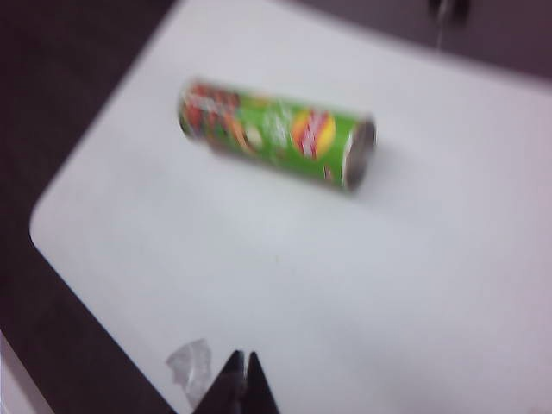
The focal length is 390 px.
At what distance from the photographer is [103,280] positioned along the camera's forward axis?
1.585 feet

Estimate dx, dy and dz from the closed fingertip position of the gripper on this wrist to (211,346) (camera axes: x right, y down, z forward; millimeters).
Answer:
(-62, 107, 307)

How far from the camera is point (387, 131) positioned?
0.410 meters

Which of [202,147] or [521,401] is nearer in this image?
[521,401]

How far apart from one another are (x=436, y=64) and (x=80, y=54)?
1.876m

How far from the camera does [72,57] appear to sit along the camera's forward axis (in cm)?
185.1

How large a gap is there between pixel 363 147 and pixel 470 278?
0.491 ft

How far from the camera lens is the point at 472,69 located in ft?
1.304

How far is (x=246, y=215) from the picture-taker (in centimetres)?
44.0

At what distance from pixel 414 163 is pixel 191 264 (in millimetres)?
264

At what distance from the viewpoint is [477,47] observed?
0.406m

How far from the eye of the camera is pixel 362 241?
38.3cm

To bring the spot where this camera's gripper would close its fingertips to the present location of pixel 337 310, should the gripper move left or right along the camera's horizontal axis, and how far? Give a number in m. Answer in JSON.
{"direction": "right", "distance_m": 0.062}

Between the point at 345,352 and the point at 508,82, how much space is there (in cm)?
29.9

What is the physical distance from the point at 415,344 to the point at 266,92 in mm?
326

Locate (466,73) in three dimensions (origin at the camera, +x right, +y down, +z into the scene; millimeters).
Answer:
(187, -133, 398)

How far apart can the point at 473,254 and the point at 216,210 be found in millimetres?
270

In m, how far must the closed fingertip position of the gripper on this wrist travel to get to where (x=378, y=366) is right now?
0.283

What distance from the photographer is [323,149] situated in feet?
1.176

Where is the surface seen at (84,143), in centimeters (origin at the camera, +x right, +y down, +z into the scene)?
(-28.8, -9.1, 57.9)

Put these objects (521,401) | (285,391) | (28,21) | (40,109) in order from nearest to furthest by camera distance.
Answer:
(521,401) < (285,391) < (40,109) < (28,21)

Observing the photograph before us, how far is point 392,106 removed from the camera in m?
0.417

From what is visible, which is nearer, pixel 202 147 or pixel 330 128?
pixel 330 128

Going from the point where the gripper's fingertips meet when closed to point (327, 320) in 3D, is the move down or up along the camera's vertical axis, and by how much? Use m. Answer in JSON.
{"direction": "down", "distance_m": 0.071}

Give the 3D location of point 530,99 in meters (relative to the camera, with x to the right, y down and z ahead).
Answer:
(0.232, -0.099, 0.367)

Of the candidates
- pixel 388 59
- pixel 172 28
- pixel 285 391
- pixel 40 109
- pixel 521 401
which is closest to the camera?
pixel 521 401

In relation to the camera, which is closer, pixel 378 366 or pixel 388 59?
pixel 378 366
